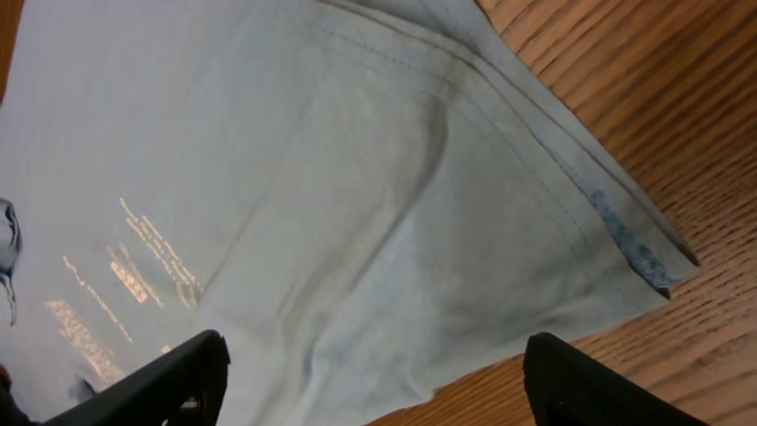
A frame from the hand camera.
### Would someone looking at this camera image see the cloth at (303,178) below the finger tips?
no

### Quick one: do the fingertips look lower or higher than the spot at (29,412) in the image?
higher

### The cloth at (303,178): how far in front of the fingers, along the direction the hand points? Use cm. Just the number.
12.2

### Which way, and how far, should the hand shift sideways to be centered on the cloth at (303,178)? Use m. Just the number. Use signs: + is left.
+0.039

